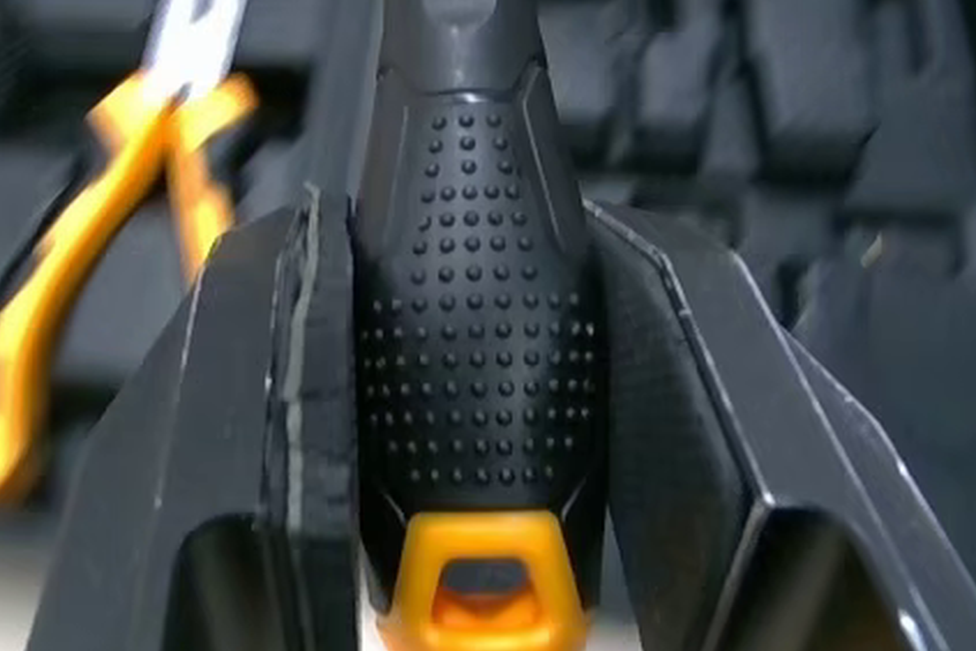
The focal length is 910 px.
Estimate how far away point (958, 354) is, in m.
0.185
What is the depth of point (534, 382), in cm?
7.5
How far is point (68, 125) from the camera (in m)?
0.214
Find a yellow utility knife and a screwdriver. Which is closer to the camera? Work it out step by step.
Yellow utility knife: at (158, 118), depth ≈ 19.9 cm
Screwdriver: at (481, 312), depth ≈ 7.6 cm
Depths: 7.6 < 19.9
Closer: screwdriver
